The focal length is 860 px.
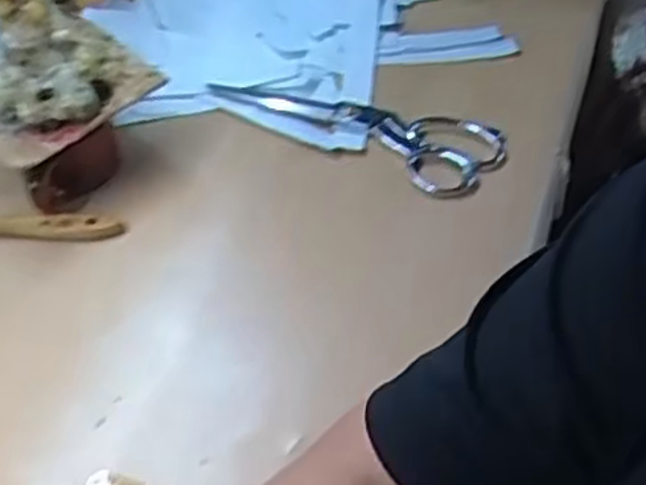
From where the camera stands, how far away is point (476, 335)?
287 mm

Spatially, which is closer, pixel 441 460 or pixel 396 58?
pixel 441 460

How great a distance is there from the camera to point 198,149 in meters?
0.672

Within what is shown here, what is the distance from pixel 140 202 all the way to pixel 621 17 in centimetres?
48.6

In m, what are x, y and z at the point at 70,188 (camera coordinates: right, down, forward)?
(-0.185, -0.040, 0.628)

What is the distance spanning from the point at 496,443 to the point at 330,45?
55.6 cm

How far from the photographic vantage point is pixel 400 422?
289 mm

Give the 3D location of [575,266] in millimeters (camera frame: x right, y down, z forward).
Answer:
(78, 7, 268)

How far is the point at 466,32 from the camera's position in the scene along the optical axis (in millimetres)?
765

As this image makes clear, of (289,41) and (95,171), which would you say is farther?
(289,41)

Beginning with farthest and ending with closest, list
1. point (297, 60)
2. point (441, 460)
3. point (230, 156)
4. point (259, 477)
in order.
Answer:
point (297, 60)
point (230, 156)
point (259, 477)
point (441, 460)

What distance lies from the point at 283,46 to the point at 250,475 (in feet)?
1.260

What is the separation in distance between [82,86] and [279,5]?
0.749ft

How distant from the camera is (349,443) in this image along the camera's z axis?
297 mm

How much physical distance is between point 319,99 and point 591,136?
0.287 meters

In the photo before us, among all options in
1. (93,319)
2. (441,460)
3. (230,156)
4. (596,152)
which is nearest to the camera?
(441,460)

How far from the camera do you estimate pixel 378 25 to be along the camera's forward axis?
2.580ft

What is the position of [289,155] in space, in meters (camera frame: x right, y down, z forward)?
(-0.026, -0.067, 0.665)

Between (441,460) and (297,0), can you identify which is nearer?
(441,460)

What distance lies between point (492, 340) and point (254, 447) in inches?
10.43

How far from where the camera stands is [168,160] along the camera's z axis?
66.3 cm

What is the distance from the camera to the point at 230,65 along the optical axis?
72.4 centimetres

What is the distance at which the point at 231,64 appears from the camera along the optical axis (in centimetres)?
72.5
